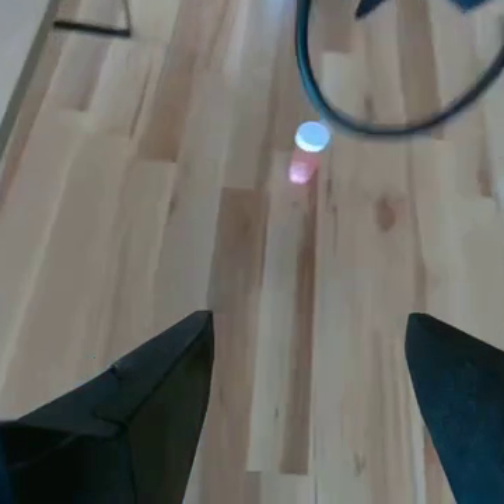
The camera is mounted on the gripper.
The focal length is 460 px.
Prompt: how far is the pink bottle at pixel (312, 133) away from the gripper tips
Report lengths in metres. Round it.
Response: 0.29 m

